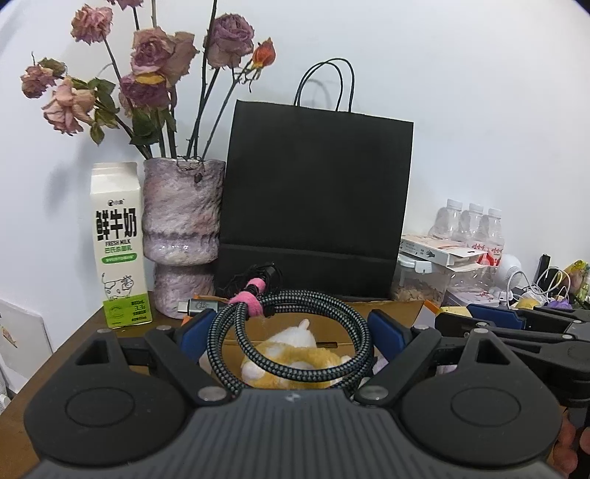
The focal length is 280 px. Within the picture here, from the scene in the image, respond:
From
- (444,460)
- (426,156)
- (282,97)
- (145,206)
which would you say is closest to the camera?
(444,460)

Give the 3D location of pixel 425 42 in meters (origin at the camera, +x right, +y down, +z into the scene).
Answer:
(0.273, -0.420, 0.404)

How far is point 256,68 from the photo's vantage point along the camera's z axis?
0.220 m

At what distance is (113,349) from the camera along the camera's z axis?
72mm

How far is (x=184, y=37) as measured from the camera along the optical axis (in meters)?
0.224

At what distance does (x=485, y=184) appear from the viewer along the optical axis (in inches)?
19.17

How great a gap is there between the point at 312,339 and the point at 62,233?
0.578 m

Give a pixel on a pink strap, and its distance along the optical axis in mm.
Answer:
(251, 300), 159 mm

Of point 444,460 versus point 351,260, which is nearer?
point 444,460

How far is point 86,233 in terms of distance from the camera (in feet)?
1.517

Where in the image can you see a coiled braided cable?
[287, 342]

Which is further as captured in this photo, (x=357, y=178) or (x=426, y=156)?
(x=426, y=156)

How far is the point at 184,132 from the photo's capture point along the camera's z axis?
433 mm

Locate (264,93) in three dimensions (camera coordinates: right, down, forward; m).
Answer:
(-0.050, -0.264, 0.424)

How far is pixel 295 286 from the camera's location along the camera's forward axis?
0.392 m

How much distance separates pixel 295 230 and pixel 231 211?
92 millimetres

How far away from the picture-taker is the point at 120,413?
4.3cm

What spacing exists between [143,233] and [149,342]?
32.2cm

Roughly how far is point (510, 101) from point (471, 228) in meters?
0.347
